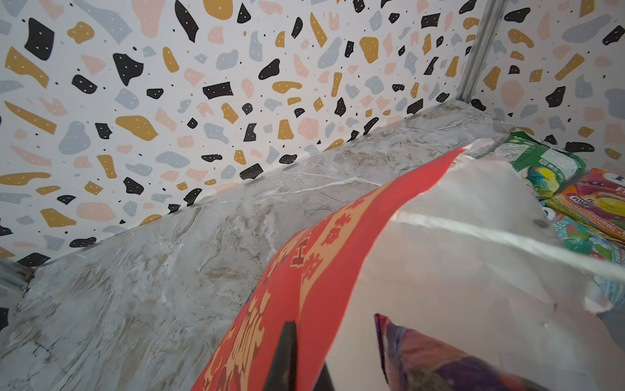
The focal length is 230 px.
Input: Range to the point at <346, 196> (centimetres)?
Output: Roughly 49.3 cm.
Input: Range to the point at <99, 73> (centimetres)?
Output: Roughly 35.5 cm.
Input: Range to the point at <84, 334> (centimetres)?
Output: Roughly 34.4 cm.
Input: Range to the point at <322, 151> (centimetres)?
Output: Roughly 63.7 cm.
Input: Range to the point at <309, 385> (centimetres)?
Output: Roughly 6.3 cm.
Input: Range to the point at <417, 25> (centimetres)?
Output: Roughly 54.4 cm.
